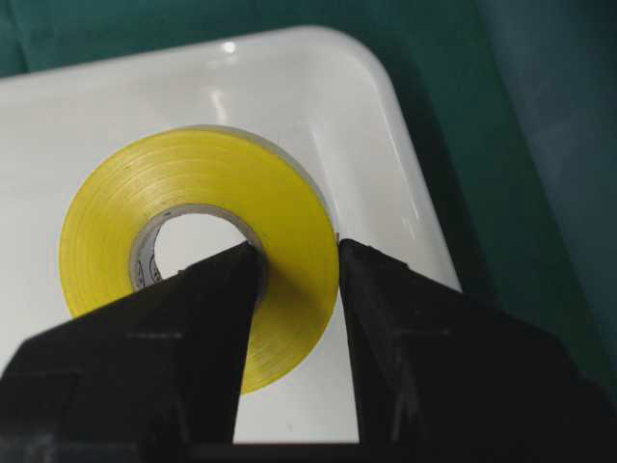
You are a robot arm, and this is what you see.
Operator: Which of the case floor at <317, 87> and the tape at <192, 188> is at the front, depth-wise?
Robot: The tape.
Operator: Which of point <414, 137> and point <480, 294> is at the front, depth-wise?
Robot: Point <480, 294>.
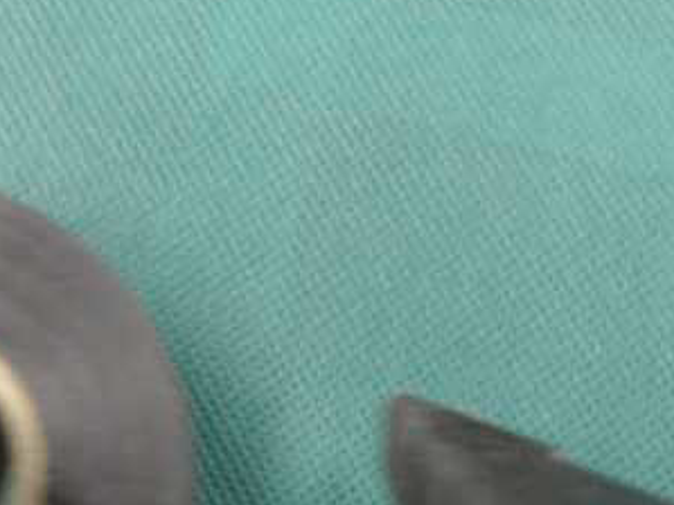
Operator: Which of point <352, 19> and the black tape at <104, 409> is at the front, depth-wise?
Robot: The black tape at <104, 409>.
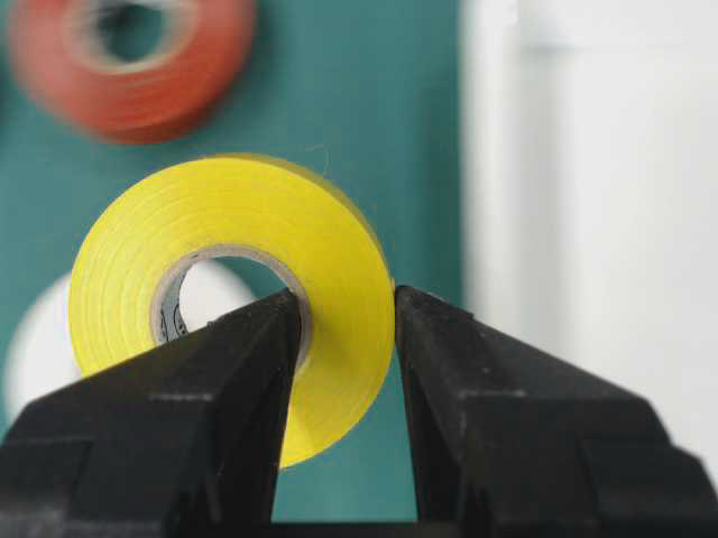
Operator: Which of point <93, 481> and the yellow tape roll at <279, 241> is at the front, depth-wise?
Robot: Point <93, 481>.
